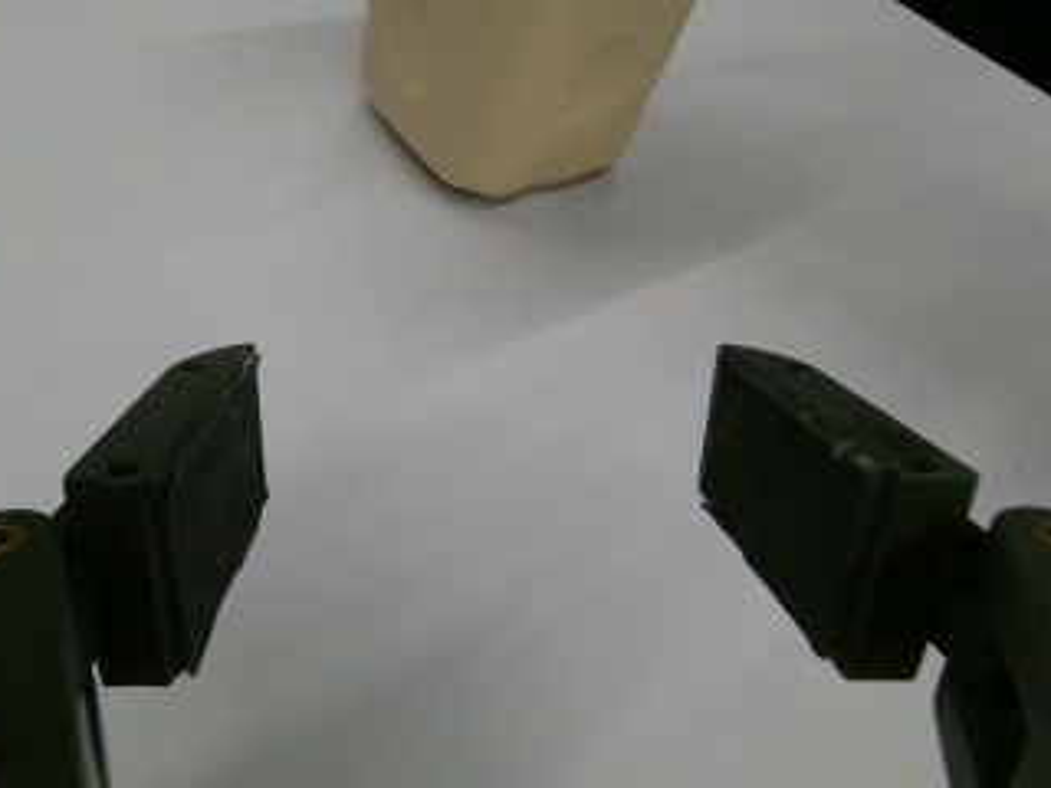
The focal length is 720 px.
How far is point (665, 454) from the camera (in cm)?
19.6
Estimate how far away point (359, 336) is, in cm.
20.0
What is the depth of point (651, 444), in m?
0.197
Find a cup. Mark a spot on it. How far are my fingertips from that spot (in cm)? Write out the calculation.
Where the fingertips would meet: pixel (503, 407), depth ≈ 11.2 cm
Cup: pixel (517, 80), depth ≈ 20.1 cm
Ahead = object depth − fingertip depth = 20.1 − 11.2 = 8.9 cm
Right of the fingertips ≈ 1.2 cm
Down from the fingertips ≈ -9.1 cm
Straight-line distance = √(ahead² + right² + down²) = √(8.9² + 1.2² + (-9.1)²) = 12.8 cm
